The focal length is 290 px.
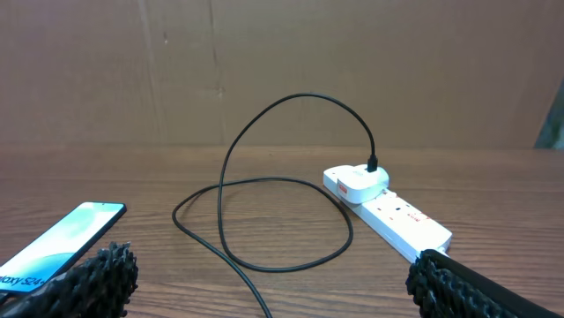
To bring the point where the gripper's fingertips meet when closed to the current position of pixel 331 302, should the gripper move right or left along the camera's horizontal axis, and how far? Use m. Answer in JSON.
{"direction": "right", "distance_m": 0.053}

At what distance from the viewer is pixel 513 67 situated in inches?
20.98

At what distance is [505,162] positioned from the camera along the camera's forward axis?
0.542 meters

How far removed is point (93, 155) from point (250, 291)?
0.505 m

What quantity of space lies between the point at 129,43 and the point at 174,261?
1.527ft

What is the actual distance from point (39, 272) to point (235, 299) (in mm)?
225

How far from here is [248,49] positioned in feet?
1.848

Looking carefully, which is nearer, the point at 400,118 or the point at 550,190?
the point at 550,190

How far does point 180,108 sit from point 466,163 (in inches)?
23.44

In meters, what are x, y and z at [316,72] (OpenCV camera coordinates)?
(0.075, -0.169, 0.571)

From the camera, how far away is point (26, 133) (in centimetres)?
68.3

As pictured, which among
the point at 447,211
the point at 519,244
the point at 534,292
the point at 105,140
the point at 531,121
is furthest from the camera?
the point at 105,140

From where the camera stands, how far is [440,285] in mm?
83

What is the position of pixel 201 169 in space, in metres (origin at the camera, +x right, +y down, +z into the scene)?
(-0.149, 0.022, 0.546)

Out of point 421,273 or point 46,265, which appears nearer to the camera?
point 421,273

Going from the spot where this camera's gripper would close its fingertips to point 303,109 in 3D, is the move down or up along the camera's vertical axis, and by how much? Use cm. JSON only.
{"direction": "up", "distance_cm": 13.6}

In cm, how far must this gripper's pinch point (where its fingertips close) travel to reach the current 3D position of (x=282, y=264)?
25.2

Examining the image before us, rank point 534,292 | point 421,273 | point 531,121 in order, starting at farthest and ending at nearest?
point 531,121 > point 534,292 > point 421,273

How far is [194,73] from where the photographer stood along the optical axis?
1.945 feet

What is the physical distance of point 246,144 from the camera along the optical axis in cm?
64.6

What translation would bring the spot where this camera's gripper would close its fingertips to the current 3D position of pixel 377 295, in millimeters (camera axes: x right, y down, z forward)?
(101, 106, 196)

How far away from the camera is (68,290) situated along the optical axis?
0.215ft

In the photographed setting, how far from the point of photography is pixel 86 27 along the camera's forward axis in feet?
1.873

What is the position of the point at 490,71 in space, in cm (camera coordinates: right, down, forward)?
(40.2, -16.5, 53.9)

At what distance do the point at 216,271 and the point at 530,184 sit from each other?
1.716 ft

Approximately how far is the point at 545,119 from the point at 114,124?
3.017ft

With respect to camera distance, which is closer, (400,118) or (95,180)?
(95,180)
